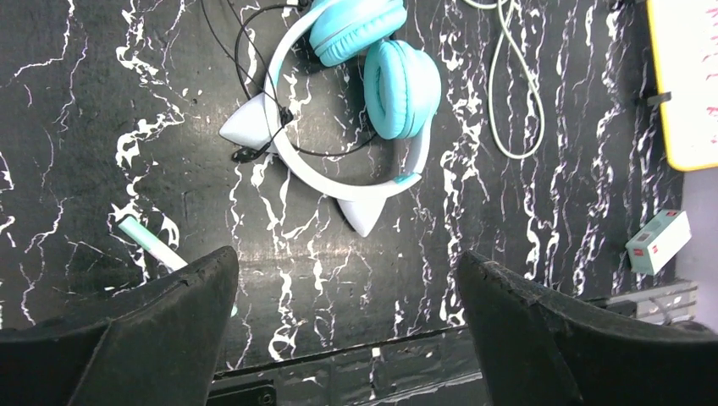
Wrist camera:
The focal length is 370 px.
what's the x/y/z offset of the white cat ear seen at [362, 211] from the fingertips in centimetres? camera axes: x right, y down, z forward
[1.2, -1.3, 20.7]
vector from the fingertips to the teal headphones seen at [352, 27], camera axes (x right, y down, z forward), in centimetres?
[0.3, -15.9, 13.9]
